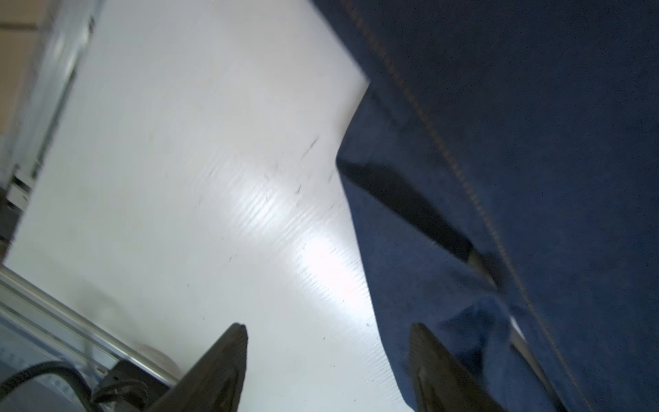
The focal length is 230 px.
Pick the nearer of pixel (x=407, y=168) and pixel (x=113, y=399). The closer one is pixel (x=407, y=168).
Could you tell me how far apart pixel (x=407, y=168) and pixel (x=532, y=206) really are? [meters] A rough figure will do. 0.09 m
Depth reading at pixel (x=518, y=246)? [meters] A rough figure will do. 0.17 m, roughly.
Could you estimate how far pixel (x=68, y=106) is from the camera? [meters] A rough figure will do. Close to 0.17 m.
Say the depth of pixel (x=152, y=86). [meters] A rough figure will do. It's 0.16 m away.
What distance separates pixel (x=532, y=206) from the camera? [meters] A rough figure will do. Close to 0.16 m.
